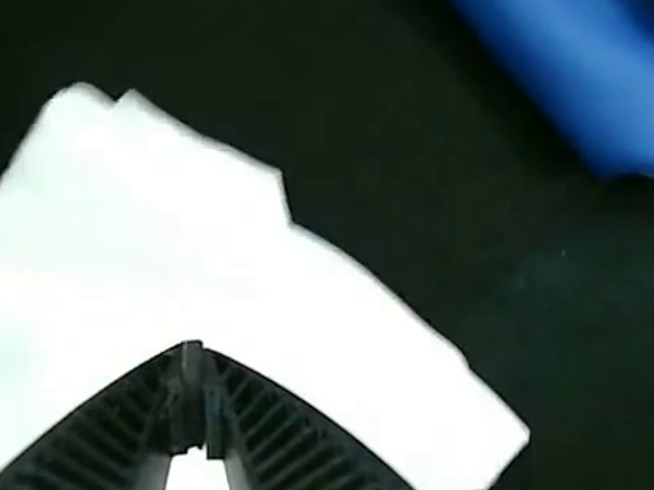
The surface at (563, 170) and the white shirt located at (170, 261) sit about 11.1 cm from each other.
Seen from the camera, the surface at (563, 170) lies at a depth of 20.4 cm.
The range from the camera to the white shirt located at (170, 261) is 19.5 cm.
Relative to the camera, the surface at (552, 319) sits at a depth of 19.6 cm.
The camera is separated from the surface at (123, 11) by 19.9 cm.
